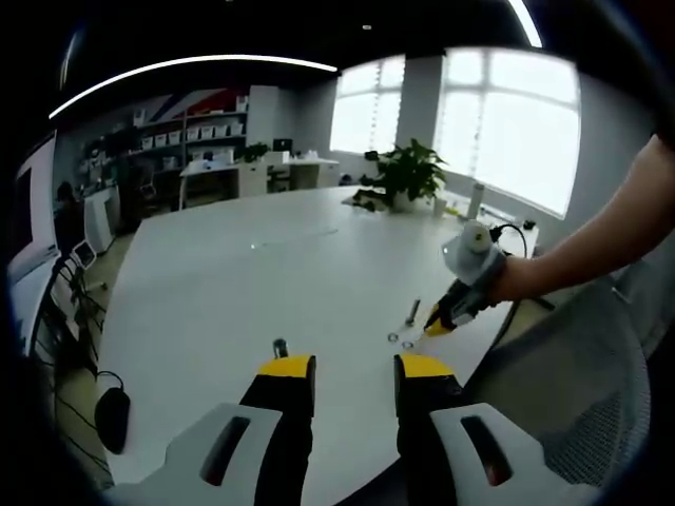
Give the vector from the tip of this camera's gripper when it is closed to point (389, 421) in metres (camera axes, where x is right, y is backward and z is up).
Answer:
(0.053, -0.105, -0.161)

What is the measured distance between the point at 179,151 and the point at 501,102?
5.751 meters

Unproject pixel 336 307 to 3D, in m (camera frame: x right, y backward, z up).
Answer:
(-0.027, -0.425, -0.096)

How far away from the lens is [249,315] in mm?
372

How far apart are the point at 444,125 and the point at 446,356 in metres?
2.978

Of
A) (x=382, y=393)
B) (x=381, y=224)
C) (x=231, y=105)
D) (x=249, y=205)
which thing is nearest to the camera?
(x=382, y=393)

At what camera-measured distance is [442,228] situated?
3.064 feet

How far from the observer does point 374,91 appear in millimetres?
3012

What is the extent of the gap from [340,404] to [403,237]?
0.626 m

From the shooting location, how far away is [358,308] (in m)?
0.428

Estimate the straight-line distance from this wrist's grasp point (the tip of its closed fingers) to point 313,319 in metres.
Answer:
0.279

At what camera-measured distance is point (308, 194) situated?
3.928ft

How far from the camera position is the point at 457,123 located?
88.24 inches

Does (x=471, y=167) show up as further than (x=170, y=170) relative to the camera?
No

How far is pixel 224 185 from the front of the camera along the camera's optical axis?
3.743 metres

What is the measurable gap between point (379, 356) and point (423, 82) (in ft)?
10.901

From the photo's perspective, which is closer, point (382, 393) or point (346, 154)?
point (382, 393)

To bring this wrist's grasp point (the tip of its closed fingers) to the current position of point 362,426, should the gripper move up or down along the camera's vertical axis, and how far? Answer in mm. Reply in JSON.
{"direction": "down", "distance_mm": 161}

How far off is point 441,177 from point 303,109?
5009 millimetres

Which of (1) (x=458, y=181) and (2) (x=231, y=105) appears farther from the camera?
(2) (x=231, y=105)

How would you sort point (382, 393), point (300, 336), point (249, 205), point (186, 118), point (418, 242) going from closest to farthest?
point (382, 393) → point (300, 336) → point (418, 242) → point (249, 205) → point (186, 118)

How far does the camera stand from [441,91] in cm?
213.7

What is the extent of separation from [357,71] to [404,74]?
1.308 meters

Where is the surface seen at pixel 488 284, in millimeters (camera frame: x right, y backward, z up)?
(186, -260, -36)

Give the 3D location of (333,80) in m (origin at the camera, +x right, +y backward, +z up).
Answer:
(-0.356, -3.582, 3.679)

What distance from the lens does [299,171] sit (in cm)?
351.3

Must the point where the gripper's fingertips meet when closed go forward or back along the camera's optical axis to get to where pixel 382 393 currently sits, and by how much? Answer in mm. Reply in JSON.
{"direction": "forward", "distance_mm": 144}
